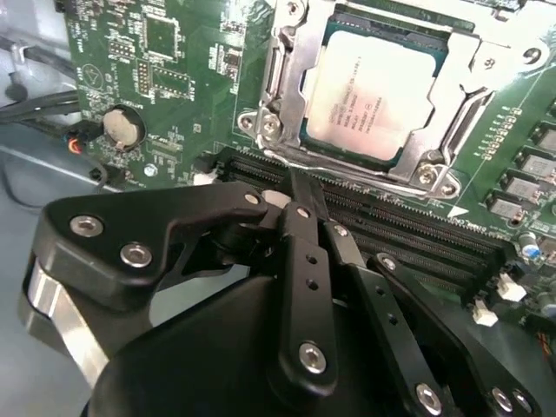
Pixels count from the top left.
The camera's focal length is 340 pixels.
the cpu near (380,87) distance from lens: 12.8 cm.
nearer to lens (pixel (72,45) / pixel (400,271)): Pixel (400,271).
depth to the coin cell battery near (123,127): 17.8 cm.
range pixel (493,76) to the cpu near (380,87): 3.8 cm.
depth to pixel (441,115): 12.9 cm.
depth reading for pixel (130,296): 6.6 cm.
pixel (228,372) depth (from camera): 6.1 cm.
